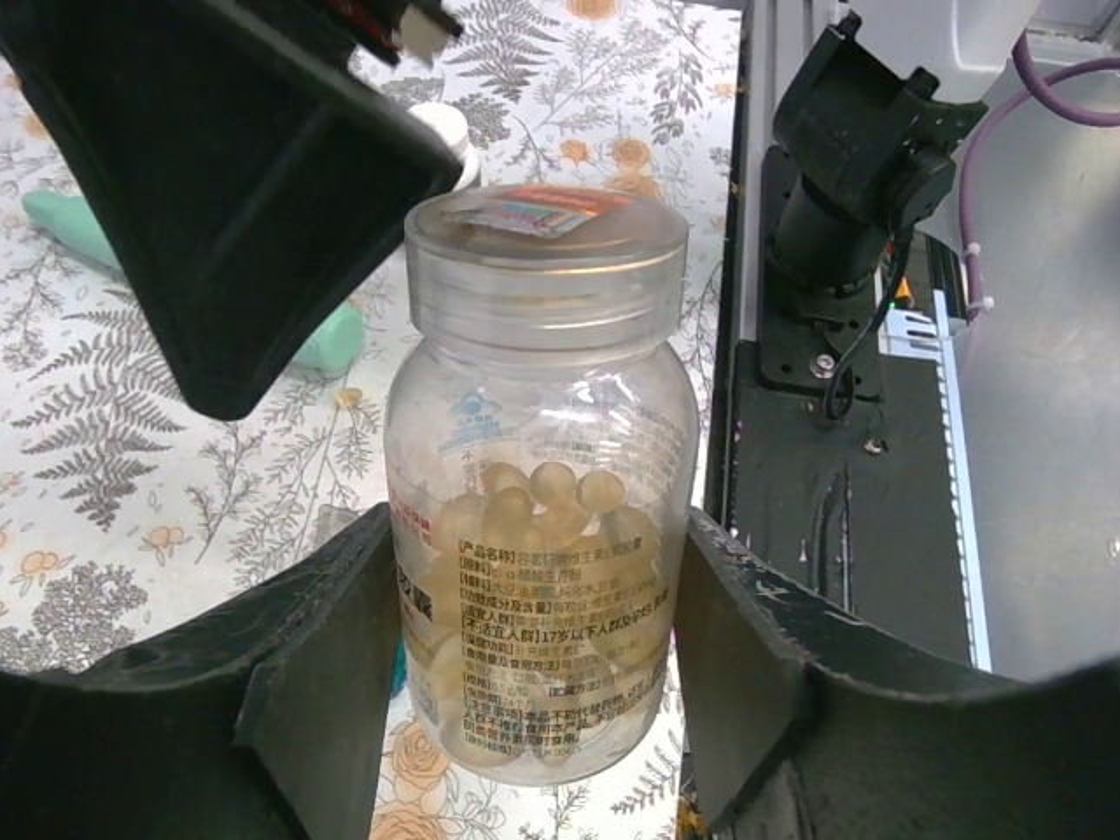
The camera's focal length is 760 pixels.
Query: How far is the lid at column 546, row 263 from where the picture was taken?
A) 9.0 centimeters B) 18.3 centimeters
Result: A)
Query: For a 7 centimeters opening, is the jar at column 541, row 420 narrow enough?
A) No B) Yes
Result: B)
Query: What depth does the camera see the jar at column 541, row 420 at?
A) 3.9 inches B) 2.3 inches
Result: A)
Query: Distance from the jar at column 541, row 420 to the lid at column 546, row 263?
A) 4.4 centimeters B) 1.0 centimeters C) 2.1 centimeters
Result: C)
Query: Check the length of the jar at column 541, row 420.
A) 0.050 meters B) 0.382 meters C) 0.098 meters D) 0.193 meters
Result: C)
